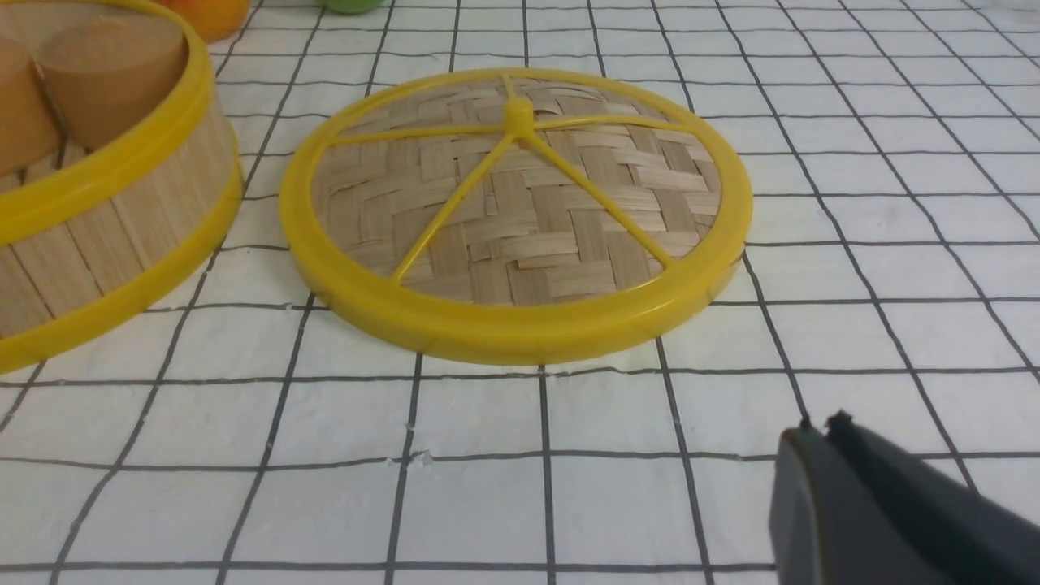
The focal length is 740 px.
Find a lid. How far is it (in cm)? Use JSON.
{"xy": [521, 210], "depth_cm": 31.2}
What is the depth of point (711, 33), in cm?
51.0
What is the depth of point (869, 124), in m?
0.421
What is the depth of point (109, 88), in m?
0.327
